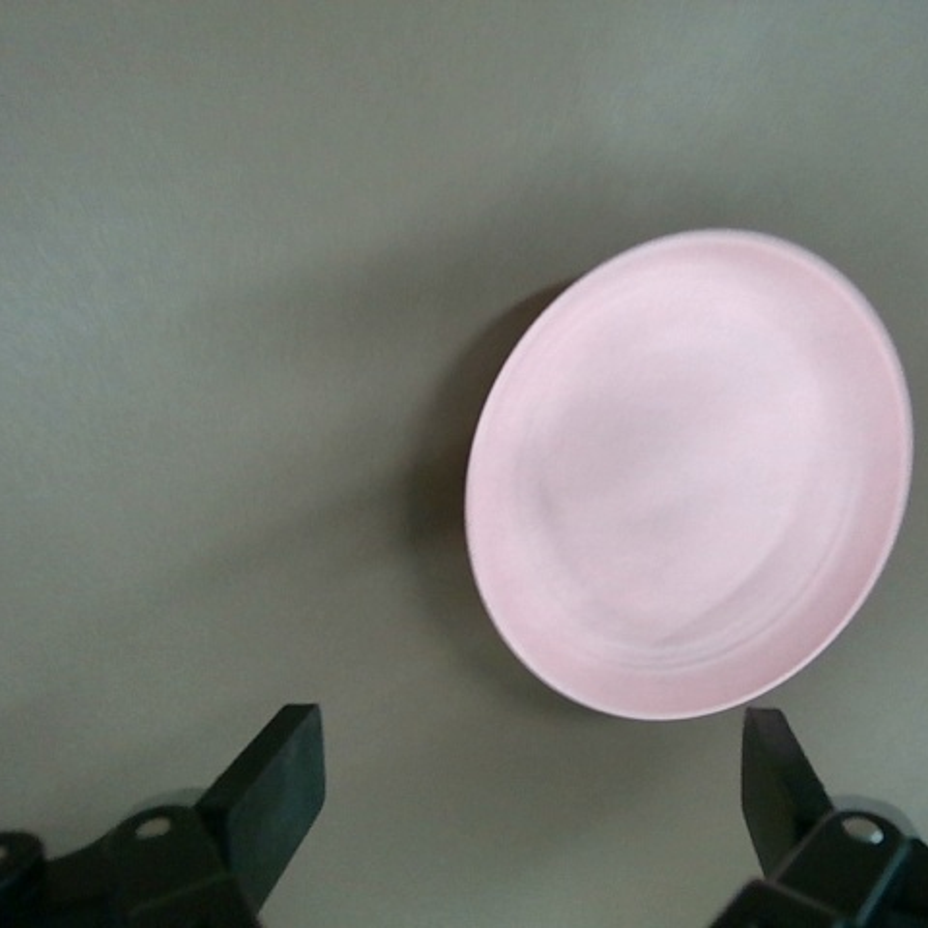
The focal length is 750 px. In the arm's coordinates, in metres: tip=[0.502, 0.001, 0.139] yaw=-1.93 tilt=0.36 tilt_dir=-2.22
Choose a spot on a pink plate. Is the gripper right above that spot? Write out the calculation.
Pink plate: pixel (691, 463)
Where the gripper would land: (431, 573)
Error right in the image ≈ 0.110 m
Error up in the image ≈ 0.036 m
Image right, in the arm's axes = (cos(yaw), sin(yaw)) = (cos(-1.93), sin(-1.93)) = (-0.352, -0.936)
Image up, in the arm's axes = (-sin(yaw), cos(yaw)) = (0.936, -0.352)
Move = error right × image right + error up × image up = 0.110 × (-0.352, -0.936) + 0.036 × (0.936, -0.352) = (-0.005, -0.116) m
Goal = tip + move = (0.502, 0.001) + (-0.005, -0.116) = (0.497, -0.115) m
Distance to move = √((-0.005)² + (-0.116)²) = 0.116 m
Lined up (within 0.02 m)? 0.116 ≥ 0.02, so no
